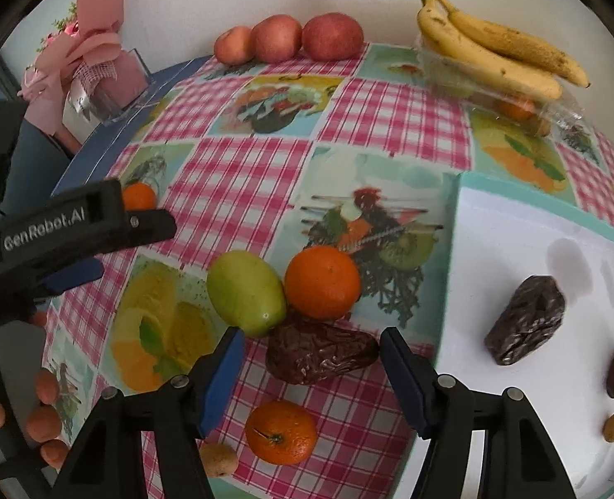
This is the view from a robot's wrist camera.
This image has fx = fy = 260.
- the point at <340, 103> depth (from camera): 20.2 cm
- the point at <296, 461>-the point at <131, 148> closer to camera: the point at <296, 461>
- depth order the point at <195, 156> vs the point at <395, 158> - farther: the point at <195, 156>
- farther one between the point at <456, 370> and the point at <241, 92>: the point at <241, 92>
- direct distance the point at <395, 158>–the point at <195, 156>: 17.7 cm
